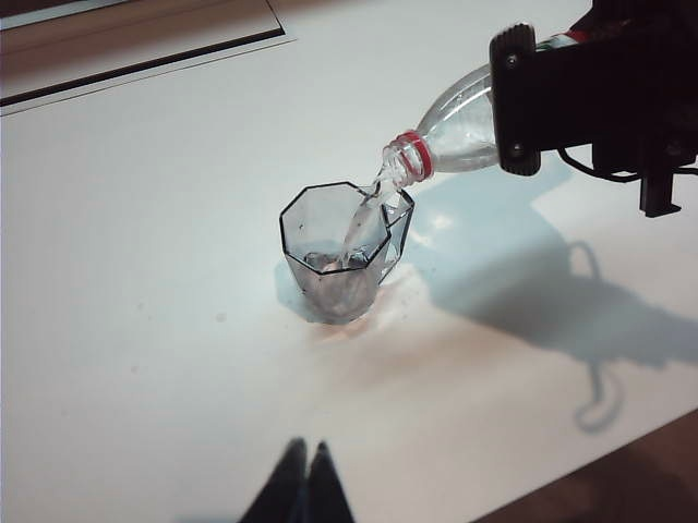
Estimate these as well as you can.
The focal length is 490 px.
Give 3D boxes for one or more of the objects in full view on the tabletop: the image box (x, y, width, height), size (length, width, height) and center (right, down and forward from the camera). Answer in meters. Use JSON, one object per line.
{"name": "clear glass mug", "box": [279, 182, 135, 142], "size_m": [0.093, 0.077, 0.103], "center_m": [-0.002, 0.001, 0.398]}

